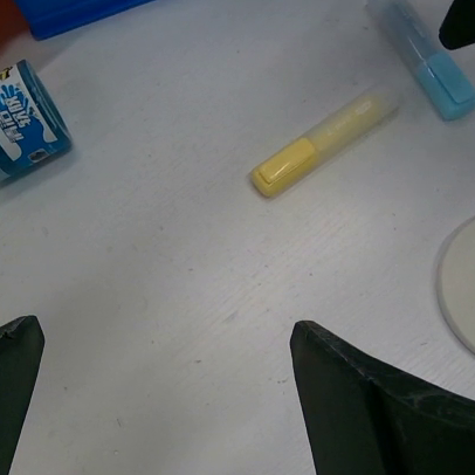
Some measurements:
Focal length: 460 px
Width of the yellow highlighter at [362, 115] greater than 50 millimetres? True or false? false
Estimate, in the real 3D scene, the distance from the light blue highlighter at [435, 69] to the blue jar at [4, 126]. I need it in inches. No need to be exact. approximately 12 inches
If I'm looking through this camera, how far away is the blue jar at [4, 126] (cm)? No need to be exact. approximately 31 centimetres
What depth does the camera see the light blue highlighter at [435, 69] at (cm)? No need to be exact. approximately 32 centimetres
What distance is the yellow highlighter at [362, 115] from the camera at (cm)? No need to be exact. approximately 32 centimetres
